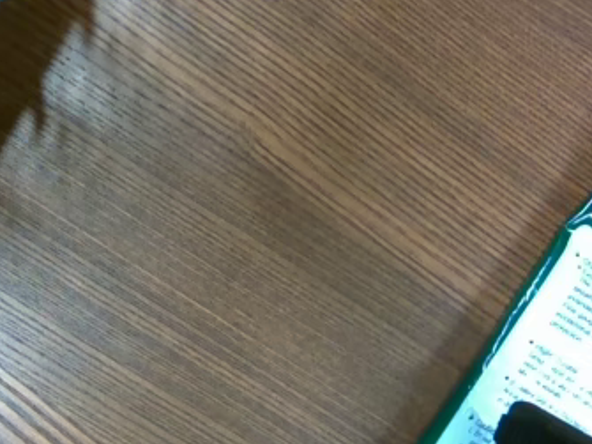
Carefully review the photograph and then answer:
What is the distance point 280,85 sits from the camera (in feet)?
0.69

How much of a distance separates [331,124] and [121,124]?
7.6 centimetres

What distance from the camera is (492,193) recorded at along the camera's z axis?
0.22 metres

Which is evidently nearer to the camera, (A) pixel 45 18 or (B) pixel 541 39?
(A) pixel 45 18

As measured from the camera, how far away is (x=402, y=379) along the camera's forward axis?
0.22 m

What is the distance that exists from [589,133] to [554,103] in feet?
0.06

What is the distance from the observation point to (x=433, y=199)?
0.22m

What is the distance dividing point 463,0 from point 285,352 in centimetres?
14.1

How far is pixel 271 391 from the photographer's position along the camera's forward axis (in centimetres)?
21.2

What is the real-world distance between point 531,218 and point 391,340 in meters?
0.07

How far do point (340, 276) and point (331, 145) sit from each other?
47 mm

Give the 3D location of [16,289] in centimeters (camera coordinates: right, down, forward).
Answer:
(-10.3, 2.5, 19.9)

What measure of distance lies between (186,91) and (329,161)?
58 millimetres

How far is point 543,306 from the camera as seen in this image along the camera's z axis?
0.702 feet

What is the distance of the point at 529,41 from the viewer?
0.22 m

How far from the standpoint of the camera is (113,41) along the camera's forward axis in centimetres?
20.1

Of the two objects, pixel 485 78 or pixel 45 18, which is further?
pixel 485 78

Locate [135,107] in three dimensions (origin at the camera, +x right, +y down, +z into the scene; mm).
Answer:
(-58, -42, 203)

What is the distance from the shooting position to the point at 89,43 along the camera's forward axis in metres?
0.20

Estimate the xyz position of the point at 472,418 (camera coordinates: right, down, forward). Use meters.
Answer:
(0.060, 0.068, 0.210)
